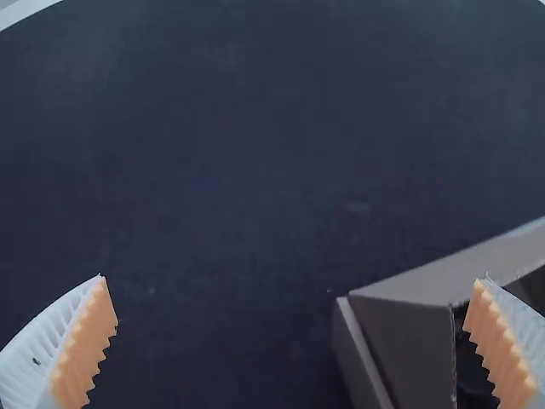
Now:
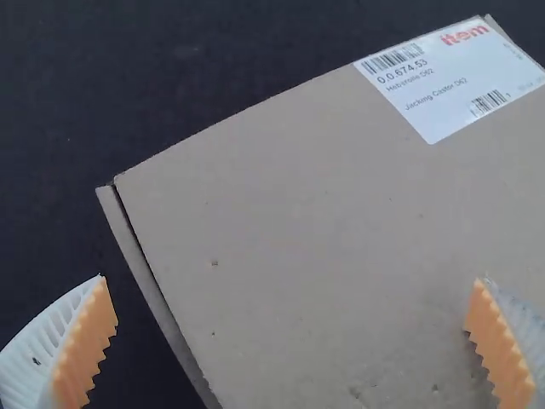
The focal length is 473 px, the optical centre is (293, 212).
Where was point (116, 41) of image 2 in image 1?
[302, 186]
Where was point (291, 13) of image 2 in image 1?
[433, 190]
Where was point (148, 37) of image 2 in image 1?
[328, 189]
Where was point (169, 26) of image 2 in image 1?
[344, 184]
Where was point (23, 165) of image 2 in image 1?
[219, 265]
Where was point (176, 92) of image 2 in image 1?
[351, 238]
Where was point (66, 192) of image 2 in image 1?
[260, 294]
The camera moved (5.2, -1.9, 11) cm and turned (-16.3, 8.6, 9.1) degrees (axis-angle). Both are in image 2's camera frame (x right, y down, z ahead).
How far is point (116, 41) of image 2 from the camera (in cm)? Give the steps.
Same point in image 1: (302, 186)
Lens distortion: too large to triangulate
Depth: about 27.0 cm
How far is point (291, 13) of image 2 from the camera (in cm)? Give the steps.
Same point in image 1: (433, 190)
Lens distortion: too large to triangulate
Depth: about 28.0 cm
